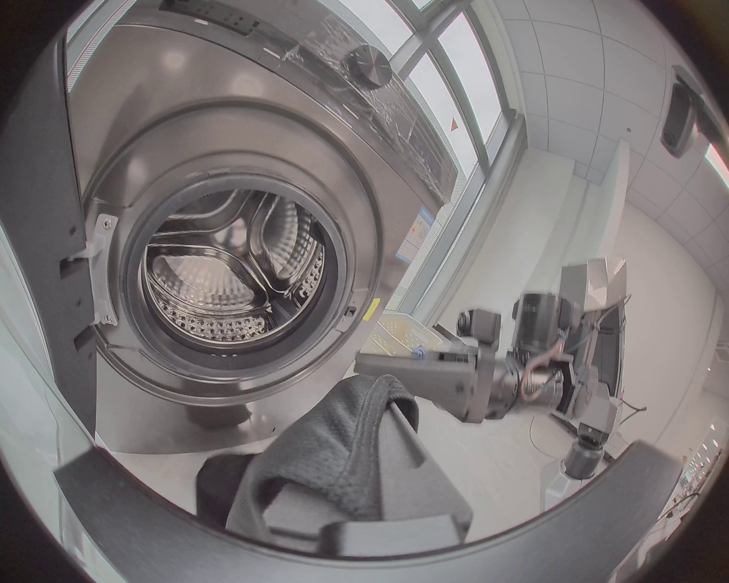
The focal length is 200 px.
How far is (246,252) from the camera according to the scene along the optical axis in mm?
465

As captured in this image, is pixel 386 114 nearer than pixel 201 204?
Yes

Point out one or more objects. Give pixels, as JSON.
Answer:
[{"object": "black garment", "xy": [327, 462]}]

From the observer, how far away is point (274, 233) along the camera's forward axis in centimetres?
50.5

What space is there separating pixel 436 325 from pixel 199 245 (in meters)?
2.399

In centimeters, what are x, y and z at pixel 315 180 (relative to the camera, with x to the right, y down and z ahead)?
(-6.0, -13.7, 22.1)

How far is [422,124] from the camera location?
0.817 feet

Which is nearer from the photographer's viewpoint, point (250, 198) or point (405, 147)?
point (405, 147)

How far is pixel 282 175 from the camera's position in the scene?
0.630ft

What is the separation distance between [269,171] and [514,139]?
8.748ft

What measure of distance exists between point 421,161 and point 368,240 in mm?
157

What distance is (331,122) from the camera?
180 millimetres

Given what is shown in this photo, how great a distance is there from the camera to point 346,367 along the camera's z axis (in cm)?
48.1

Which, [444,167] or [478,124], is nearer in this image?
[444,167]

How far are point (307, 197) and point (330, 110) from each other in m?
0.107

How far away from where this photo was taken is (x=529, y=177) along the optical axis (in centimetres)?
174.1

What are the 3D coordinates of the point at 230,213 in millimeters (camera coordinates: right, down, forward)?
(-311, -181, 388)

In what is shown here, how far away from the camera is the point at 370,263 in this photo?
0.353 meters
